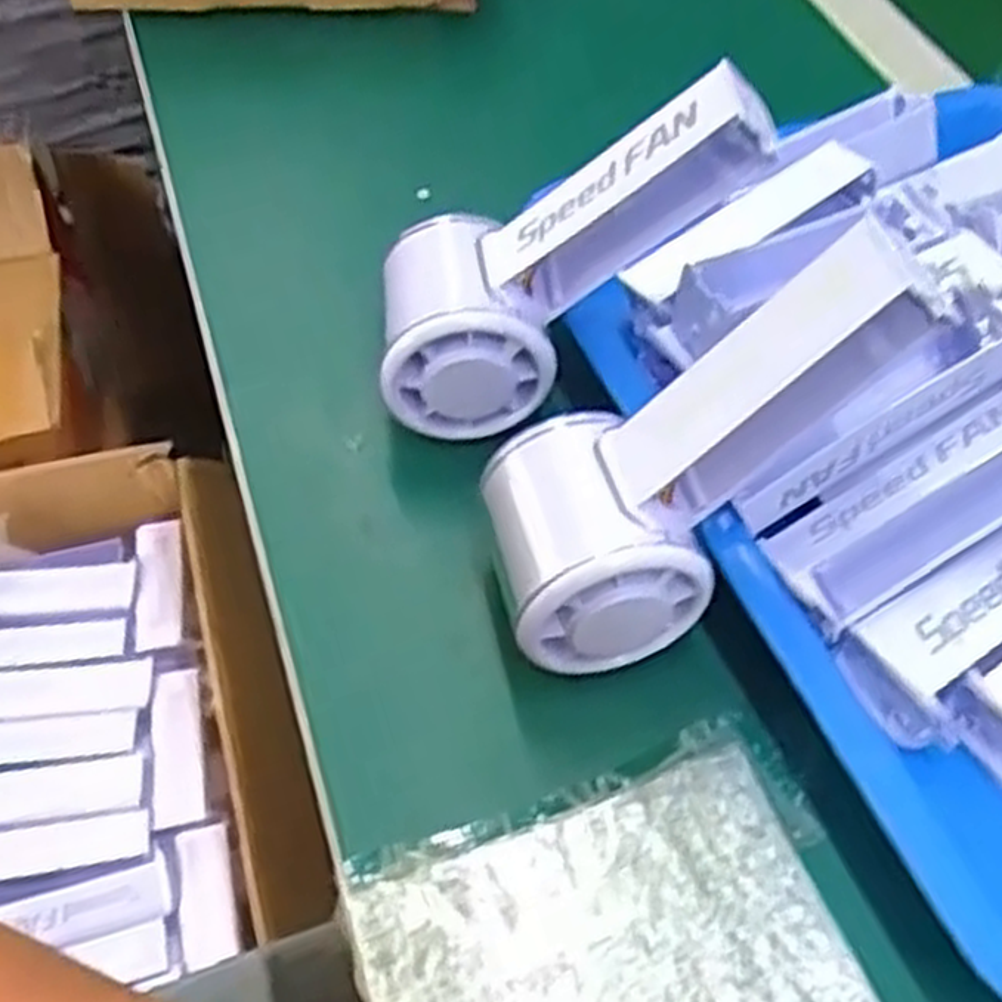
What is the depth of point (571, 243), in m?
0.354
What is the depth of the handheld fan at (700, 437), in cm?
32.3
